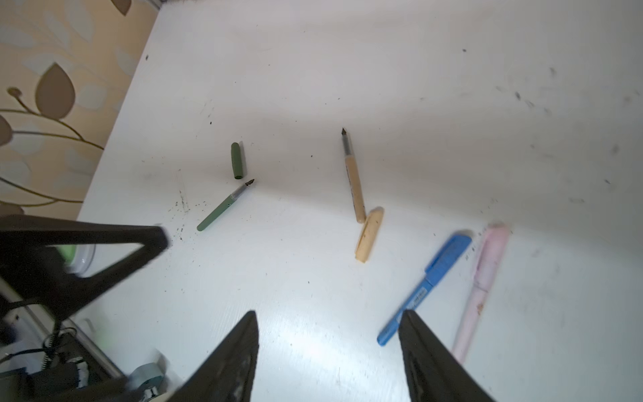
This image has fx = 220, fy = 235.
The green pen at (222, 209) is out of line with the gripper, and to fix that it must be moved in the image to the right.
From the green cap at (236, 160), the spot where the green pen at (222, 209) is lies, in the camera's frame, 2 cm to the left, 7 cm down and 1 cm back.
